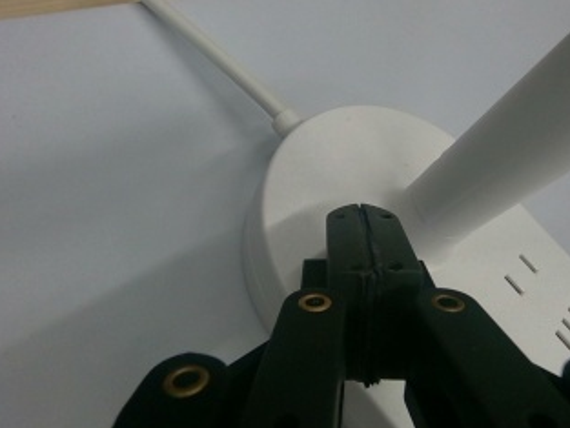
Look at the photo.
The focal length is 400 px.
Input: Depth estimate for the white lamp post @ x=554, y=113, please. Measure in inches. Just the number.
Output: 2.8
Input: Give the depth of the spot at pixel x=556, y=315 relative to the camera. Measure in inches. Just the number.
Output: 4.6
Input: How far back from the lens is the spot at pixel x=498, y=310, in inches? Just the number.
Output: 4.3
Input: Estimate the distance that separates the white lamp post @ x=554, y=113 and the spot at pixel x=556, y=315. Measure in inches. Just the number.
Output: 3.0
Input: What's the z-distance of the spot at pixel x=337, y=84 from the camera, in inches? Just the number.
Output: 7.6
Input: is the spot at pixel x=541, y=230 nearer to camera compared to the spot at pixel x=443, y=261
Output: No.
